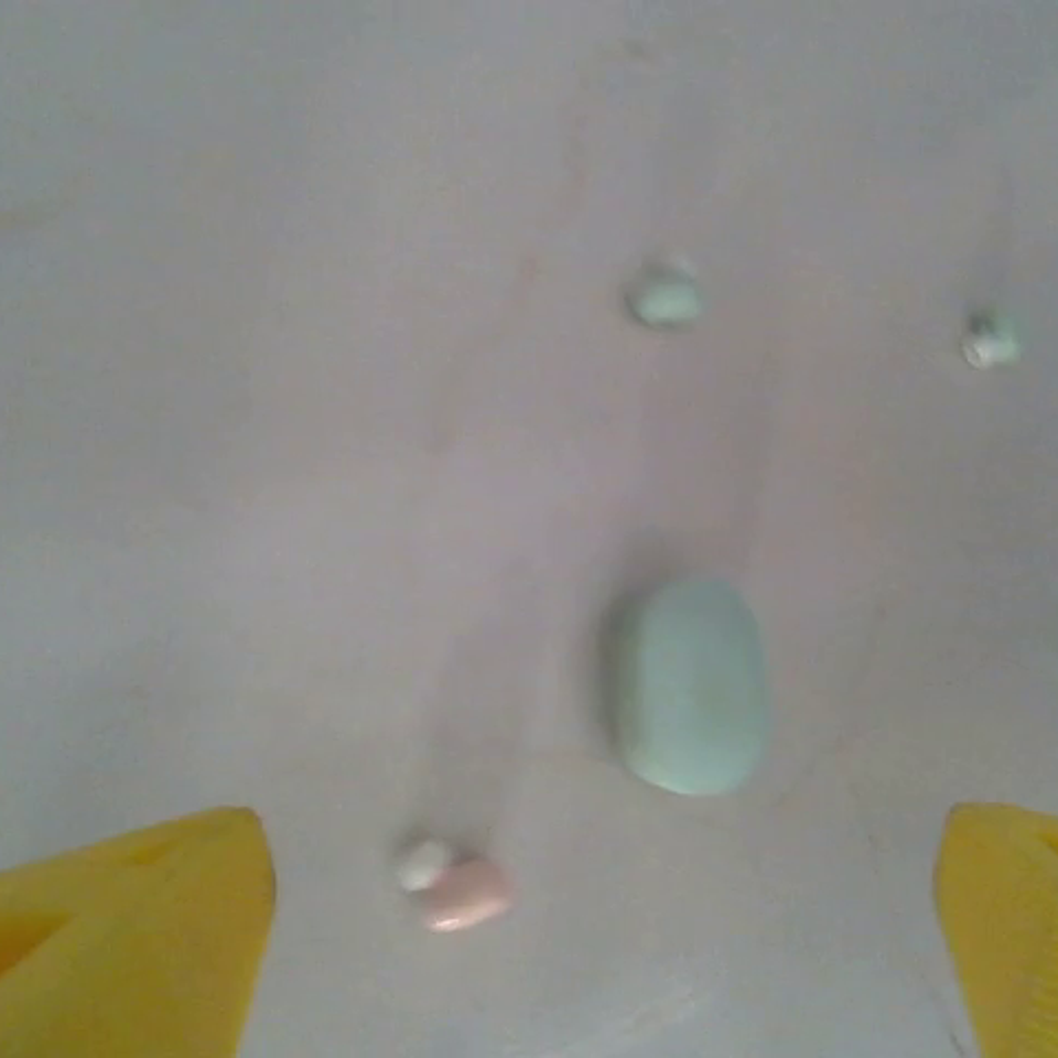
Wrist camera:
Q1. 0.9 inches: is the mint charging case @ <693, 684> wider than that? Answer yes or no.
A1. yes

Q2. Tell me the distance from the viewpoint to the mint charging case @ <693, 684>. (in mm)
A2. 248 millimeters

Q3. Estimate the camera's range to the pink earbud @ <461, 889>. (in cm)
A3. 21.4 centimeters

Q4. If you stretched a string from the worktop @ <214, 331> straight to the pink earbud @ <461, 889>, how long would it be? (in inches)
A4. 6.0 inches

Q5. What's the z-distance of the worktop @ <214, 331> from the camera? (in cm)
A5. 21.8 centimeters

